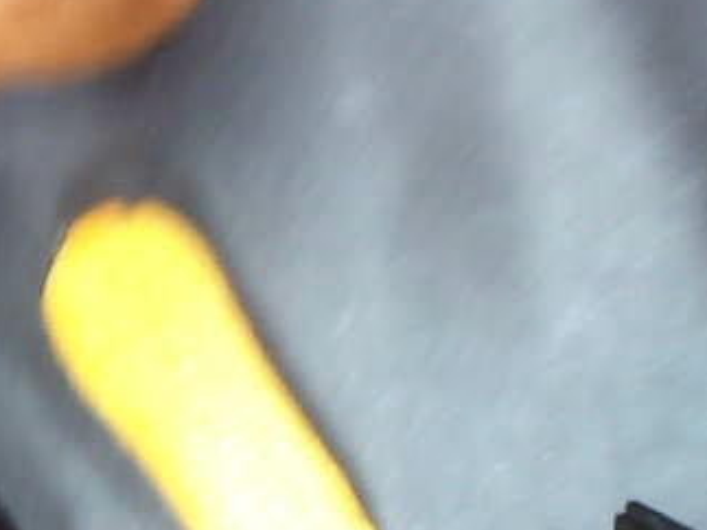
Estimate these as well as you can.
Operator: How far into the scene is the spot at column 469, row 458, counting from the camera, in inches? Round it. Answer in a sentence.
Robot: The camera sees the spot at column 469, row 458 at a depth of 11 in.
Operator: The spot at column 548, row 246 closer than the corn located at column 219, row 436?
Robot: nope
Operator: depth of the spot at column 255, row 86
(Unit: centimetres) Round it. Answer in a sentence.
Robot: From the viewpoint of this photo, the spot at column 255, row 86 is 29 cm away.
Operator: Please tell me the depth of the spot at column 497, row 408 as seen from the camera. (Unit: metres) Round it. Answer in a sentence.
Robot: In camera coordinates, the spot at column 497, row 408 has a depth of 0.28 m.
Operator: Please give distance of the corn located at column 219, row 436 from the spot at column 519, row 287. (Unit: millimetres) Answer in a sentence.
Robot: Measured in 3D, the distance from the corn located at column 219, row 436 to the spot at column 519, row 287 is 107 mm.
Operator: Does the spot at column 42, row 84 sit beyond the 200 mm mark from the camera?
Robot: yep
